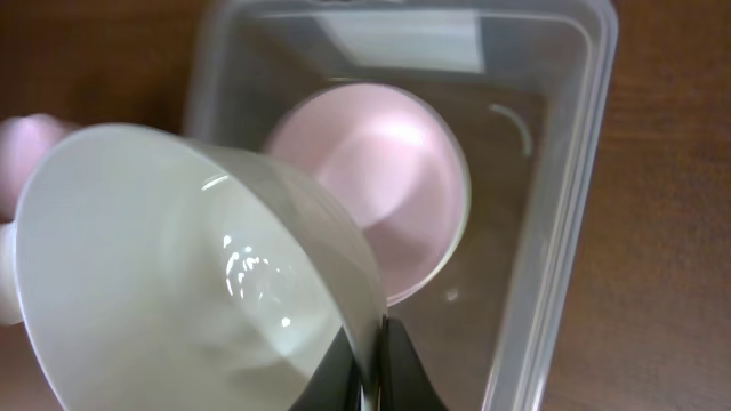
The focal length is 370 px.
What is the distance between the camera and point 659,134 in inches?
roughly 8 inches

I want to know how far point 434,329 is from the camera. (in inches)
roughly 10 inches

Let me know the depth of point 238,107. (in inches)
roughly 9 inches

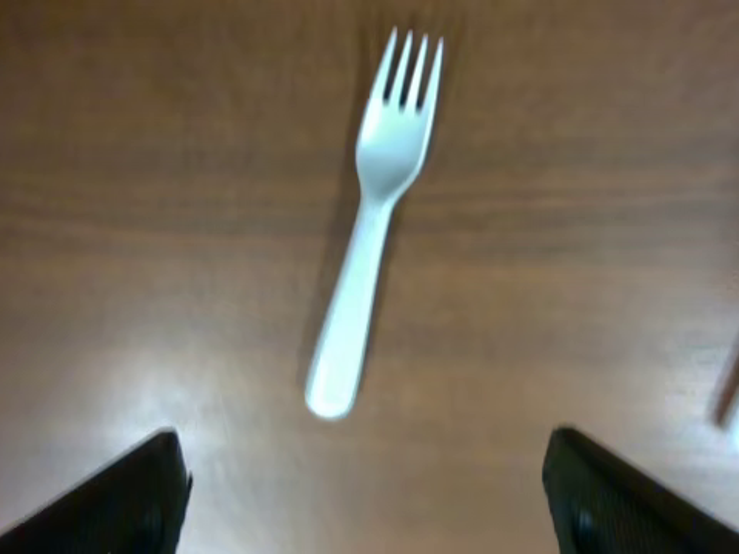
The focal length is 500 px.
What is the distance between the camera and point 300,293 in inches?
roughly 9 inches

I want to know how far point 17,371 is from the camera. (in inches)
roughly 10 inches

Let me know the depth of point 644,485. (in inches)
roughly 3 inches

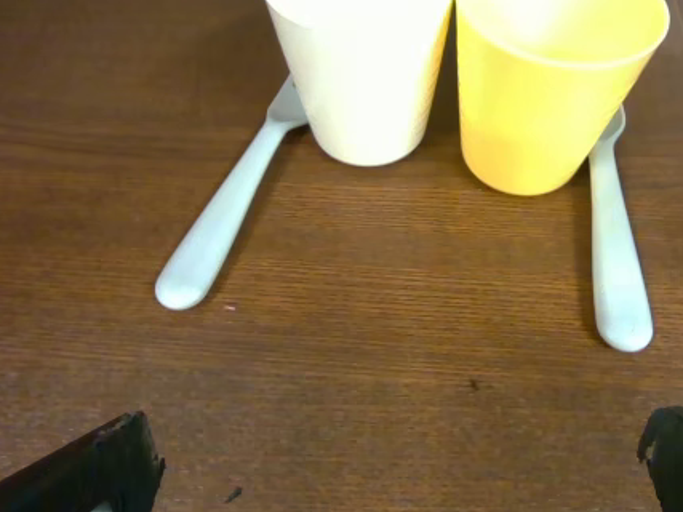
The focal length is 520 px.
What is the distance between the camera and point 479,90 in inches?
roughly 8 inches

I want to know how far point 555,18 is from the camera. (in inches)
roughly 8 inches

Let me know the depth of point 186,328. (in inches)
roughly 9 inches

